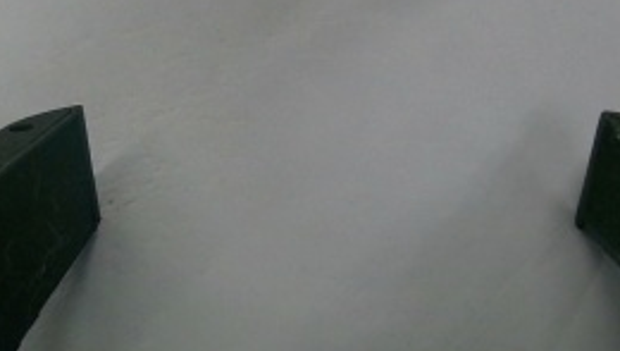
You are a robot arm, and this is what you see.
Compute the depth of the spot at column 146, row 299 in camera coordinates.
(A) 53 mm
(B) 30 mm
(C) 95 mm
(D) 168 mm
C
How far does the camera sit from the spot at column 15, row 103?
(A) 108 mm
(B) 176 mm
A
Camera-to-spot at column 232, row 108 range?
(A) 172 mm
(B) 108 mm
B
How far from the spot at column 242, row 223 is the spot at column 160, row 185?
18 mm
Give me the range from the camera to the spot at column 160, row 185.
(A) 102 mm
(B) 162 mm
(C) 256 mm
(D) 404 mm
A
